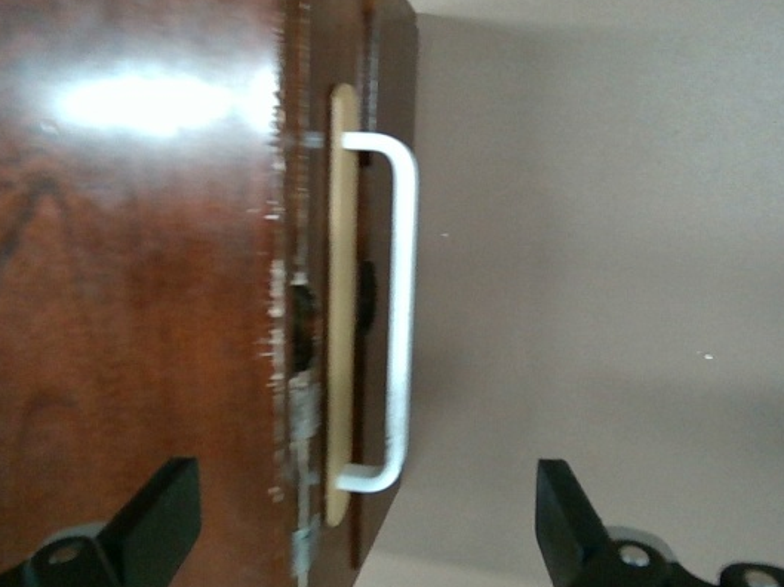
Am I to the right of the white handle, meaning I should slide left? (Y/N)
Y
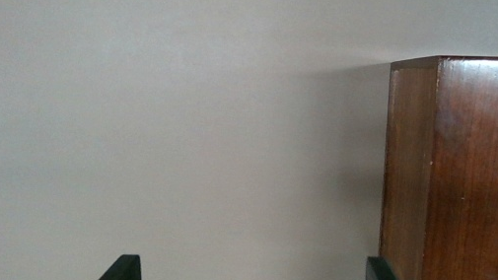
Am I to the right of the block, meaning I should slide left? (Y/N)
N
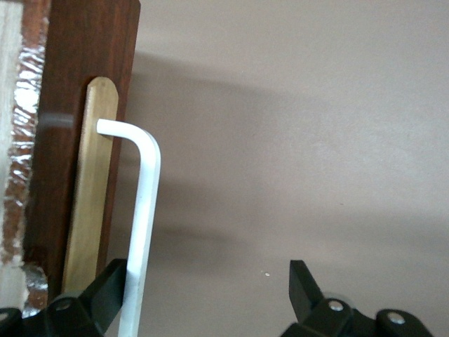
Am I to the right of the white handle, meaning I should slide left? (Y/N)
Y
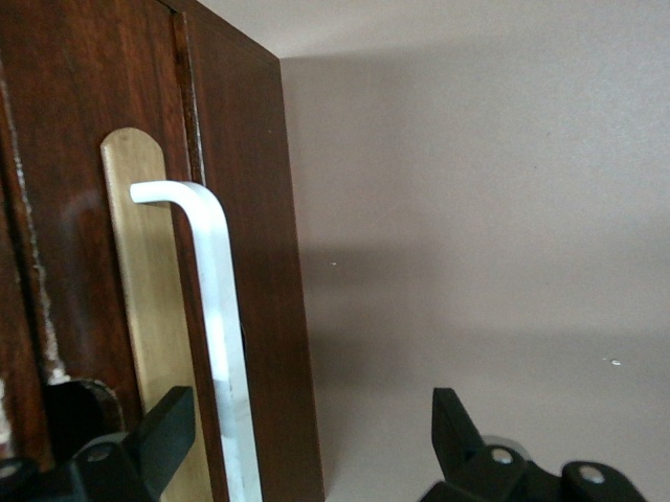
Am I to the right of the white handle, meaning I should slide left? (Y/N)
Y
